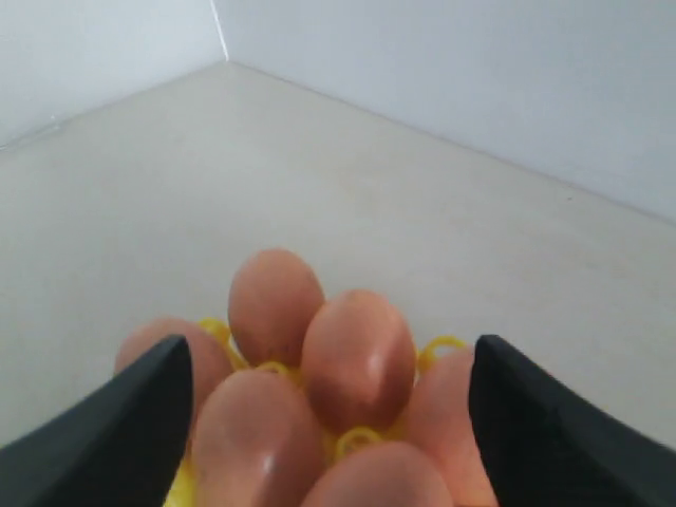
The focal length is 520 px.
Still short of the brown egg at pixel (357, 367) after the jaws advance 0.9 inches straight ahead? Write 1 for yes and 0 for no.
1
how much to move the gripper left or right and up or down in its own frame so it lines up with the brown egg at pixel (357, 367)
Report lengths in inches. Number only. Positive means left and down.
-0.3, 1.3
